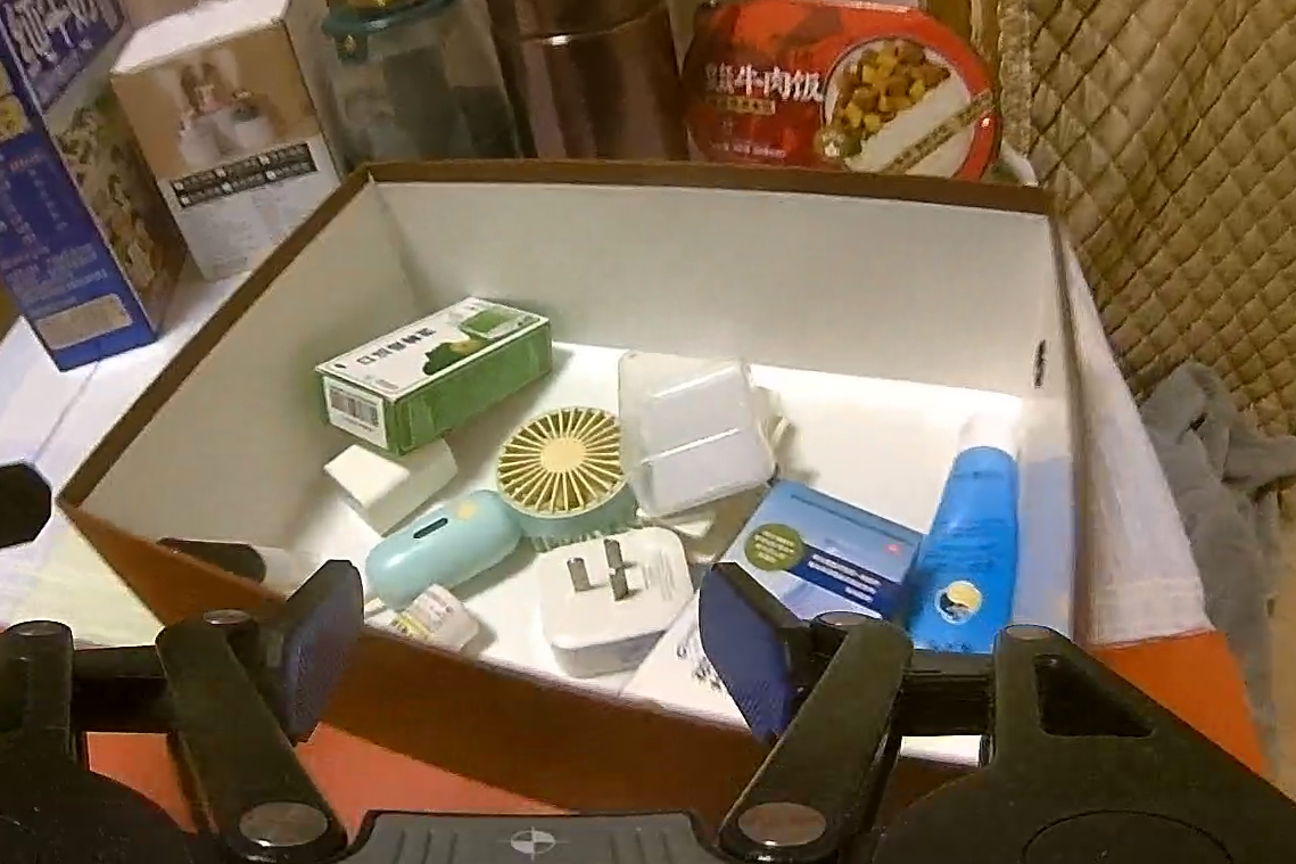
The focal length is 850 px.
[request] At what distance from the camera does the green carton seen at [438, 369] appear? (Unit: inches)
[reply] ~15.6 inches
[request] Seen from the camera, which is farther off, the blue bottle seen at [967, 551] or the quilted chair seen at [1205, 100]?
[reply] the quilted chair
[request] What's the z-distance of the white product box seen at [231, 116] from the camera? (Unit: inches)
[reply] ~21.0 inches
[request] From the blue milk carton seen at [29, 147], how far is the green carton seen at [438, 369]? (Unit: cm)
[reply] ~31.9 centimeters
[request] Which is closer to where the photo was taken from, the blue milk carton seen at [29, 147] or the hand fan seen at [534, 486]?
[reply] the hand fan
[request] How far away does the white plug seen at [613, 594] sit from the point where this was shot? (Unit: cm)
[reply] ~31.5 centimeters
